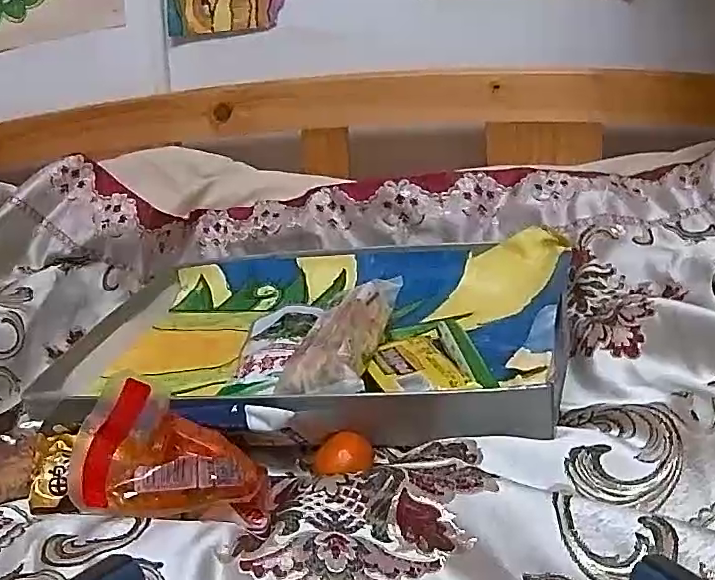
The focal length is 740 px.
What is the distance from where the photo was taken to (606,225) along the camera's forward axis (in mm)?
623

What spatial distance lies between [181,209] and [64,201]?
0.119 metres

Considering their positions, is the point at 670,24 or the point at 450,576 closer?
the point at 450,576

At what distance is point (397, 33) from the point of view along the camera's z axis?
792 millimetres

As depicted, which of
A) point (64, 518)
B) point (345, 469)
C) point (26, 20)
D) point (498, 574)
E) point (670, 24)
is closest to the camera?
point (498, 574)

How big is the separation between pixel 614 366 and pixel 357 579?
0.226 metres

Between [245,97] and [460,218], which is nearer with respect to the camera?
[460,218]

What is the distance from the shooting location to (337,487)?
34.1cm

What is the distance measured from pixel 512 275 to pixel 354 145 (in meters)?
0.264

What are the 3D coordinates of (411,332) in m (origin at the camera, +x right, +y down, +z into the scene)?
(0.040, 0.031, 0.549)

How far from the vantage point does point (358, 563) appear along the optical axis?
0.302m

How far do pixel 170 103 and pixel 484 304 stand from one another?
1.405ft

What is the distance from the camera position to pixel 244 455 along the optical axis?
1.251 ft

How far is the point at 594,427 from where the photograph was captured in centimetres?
38.0

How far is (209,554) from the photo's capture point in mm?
317

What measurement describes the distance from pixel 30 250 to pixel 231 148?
23.8 centimetres

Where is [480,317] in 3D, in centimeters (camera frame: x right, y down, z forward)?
(9.2, 2.0, 55.6)

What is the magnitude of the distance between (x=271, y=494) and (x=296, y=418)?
51 millimetres

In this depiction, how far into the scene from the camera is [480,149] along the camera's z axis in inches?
29.64

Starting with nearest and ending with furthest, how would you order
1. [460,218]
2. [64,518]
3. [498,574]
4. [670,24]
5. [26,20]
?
[498,574], [64,518], [460,218], [670,24], [26,20]

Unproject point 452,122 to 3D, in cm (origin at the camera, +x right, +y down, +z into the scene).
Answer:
(9.5, -17.2, 74.7)

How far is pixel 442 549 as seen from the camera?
30.1cm
